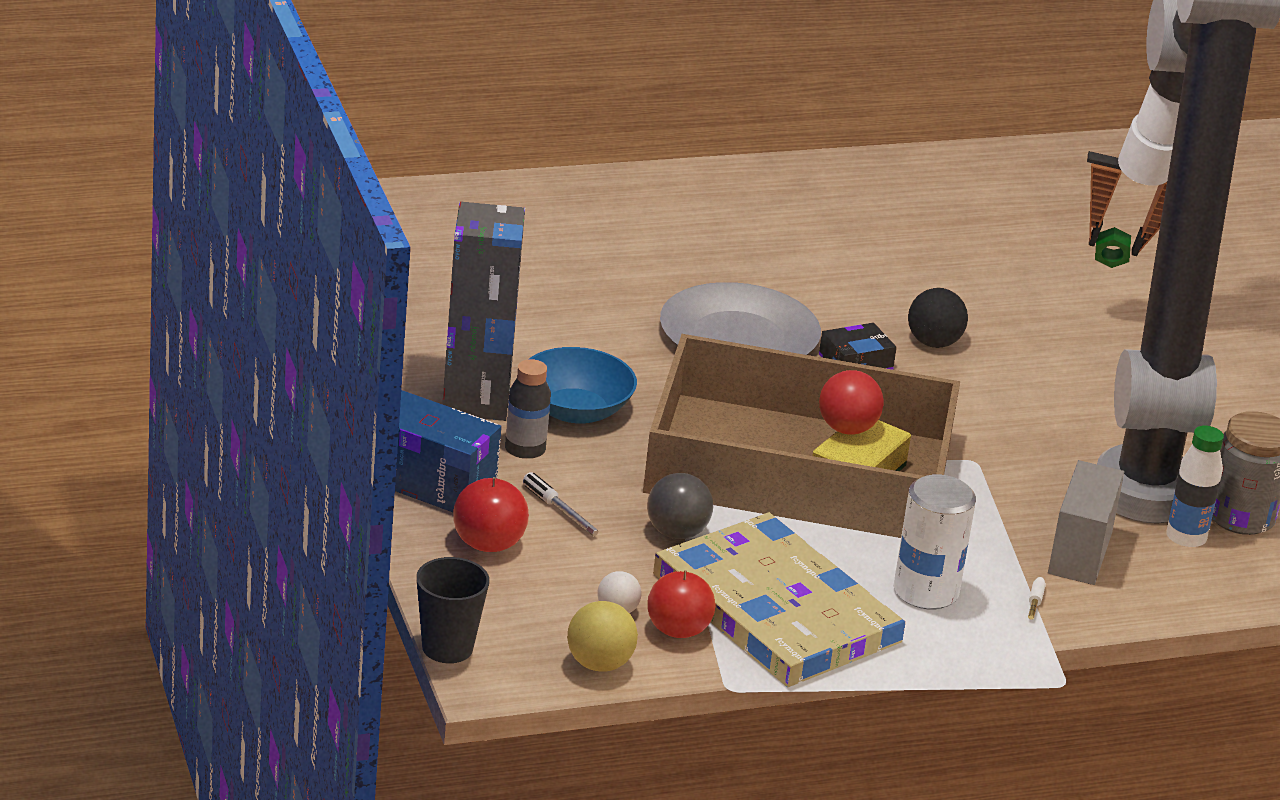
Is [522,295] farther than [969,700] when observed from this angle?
No

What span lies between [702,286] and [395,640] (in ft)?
2.443

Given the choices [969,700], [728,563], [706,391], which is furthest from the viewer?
[969,700]

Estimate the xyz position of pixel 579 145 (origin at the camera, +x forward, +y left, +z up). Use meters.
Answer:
(5.396, 0.098, 0.411)

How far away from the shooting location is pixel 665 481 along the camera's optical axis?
334.3 cm

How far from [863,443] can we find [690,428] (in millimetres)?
192

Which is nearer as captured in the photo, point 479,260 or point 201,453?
point 479,260

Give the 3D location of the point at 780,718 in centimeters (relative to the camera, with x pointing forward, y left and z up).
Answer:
(417.2, -17.5, -39.8)

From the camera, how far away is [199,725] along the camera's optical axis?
12.730 feet

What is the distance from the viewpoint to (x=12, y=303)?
190.14 inches

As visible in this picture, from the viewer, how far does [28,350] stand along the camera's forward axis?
4.728 meters

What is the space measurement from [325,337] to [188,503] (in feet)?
2.745

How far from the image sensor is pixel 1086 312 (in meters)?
3.829

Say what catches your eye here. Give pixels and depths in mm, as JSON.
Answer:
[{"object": "ball", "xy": [620, 590], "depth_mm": 3223}, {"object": "can", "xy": [934, 541], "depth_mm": 3258}]

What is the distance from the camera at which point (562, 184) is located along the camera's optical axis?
13.022 ft

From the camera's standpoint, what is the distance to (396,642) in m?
4.231

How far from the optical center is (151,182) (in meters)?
5.165

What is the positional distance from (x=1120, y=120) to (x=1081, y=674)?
1594 millimetres
